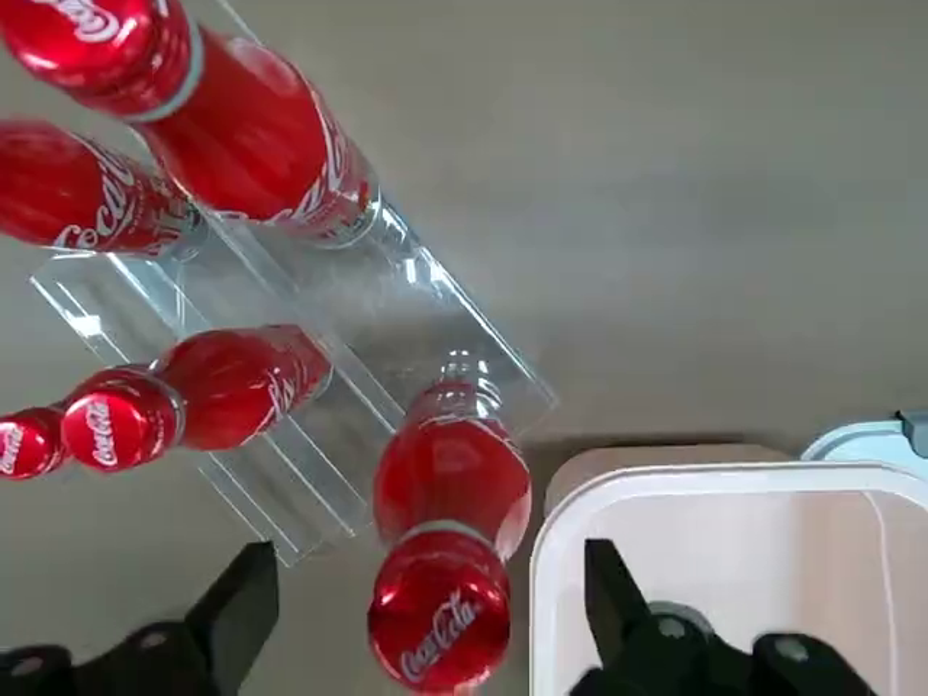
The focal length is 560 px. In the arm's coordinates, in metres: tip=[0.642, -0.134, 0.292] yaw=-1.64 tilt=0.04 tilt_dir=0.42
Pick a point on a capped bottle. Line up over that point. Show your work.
Capped bottle: at (451, 582)
Spot straight below the gripper: (435, 547)
Offset right in the picture: about 0.007 m
Offset up in the picture: about 0.014 m, after correcting for the viewing angle (in raw pixels, the point is below the landing spot)
Picture right, in the arm's axes = (cos(yaw), sin(yaw)) = (cos(-1.64), sin(-1.64)) = (-0.069, -0.998)
Picture up, in the arm's axes = (-sin(yaw), cos(yaw)) = (0.998, -0.069)
Move = offset right * picture right + offset up * picture up = 0.007 * (-0.069, -0.998) + 0.014 * (0.998, -0.069) = (0.013, -0.008) m
New position = tip + move = (0.642, -0.134) + (0.013, -0.008) = (0.655, -0.142) m
Length of the move = sqrt(0.013^2 + (-0.008)^2) = 0.015 m
Lined up to begin with (within 0.02 m)? 0.015 < 0.02, so yes
